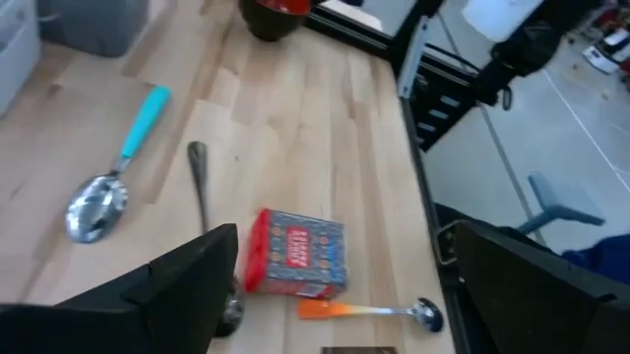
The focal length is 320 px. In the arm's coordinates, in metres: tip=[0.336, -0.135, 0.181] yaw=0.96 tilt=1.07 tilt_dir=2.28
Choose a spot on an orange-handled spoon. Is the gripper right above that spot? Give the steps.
Orange-handled spoon: pixel (370, 309)
Going straight down, the gripper lands at: (231, 344)
Error right in the image ≈ 0.123 m
Error up in the image ≈ 0.035 m
Image right, in the arm's axes = (cos(yaw), sin(yaw)) = (cos(0.96), sin(0.96)) = (0.574, 0.819)
Image up, in the arm's axes = (-sin(yaw), cos(yaw)) = (-0.819, 0.574)
Move = error right * image right + error up * image up = 0.123 * (0.574, 0.819) + 0.035 * (-0.819, 0.574) = (0.042, 0.121) m
Goal = tip + move = (0.336, -0.135) + (0.042, 0.121) = (0.378, -0.014) m
Distance to move = sqrt(0.042^2 + 0.121^2) = 0.128 m
Lined up (within 0.02 m)? 0.128 >= 0.02, so no
